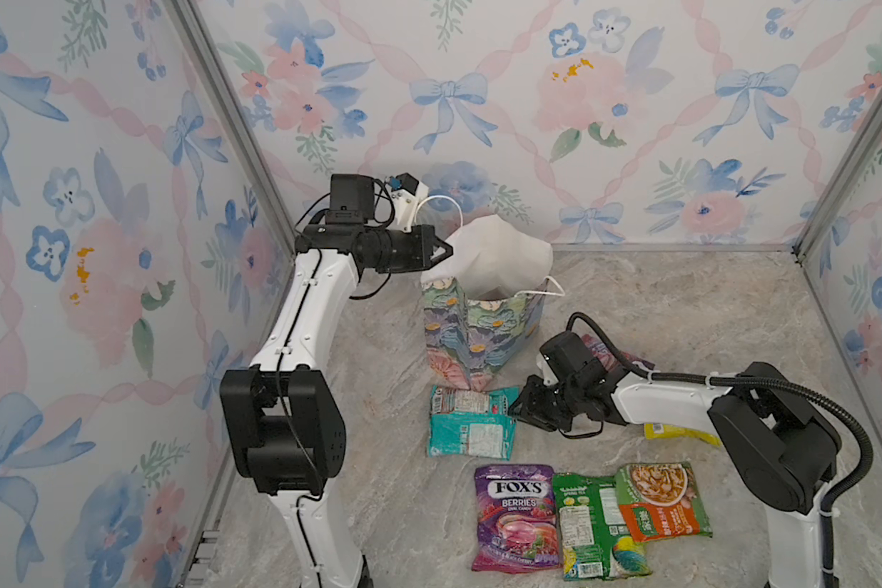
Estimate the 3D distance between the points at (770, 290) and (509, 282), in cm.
58.1
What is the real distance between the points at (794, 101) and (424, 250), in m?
0.75
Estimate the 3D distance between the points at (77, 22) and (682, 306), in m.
1.07
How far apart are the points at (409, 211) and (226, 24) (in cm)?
46.0
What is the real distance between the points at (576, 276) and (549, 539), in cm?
57.3
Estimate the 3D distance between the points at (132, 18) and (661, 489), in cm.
106.0
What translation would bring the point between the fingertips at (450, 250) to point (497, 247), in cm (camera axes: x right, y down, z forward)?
7.7, -0.8, 3.2
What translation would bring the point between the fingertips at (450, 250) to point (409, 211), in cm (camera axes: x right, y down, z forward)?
-5.1, -5.0, -8.2
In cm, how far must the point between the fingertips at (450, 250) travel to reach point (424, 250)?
11.2
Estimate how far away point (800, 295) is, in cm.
114.8
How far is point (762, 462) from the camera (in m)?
0.52
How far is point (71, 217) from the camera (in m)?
0.63
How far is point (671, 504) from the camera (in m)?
0.85
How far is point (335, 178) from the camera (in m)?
0.70
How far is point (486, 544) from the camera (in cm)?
81.4
